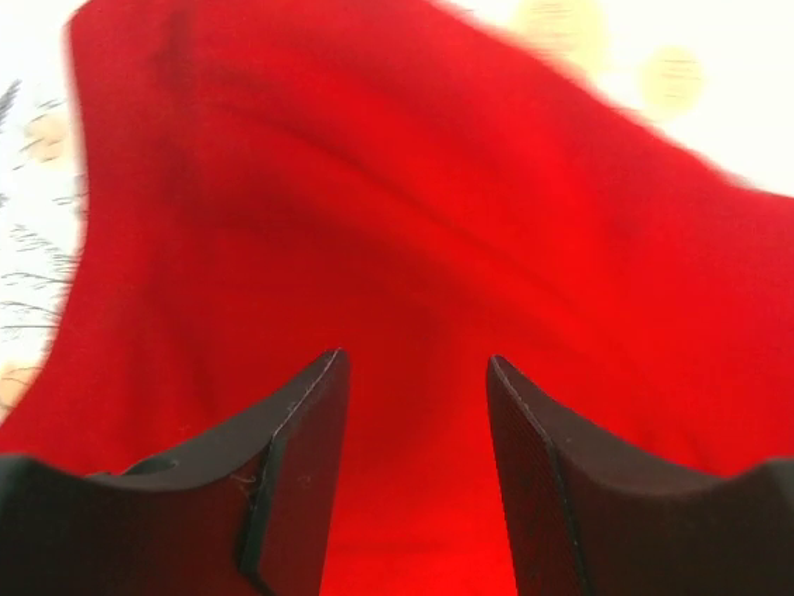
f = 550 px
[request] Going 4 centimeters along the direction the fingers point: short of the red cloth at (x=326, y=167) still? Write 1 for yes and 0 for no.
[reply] 1
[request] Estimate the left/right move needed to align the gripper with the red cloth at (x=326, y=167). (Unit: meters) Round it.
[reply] left: 0.03
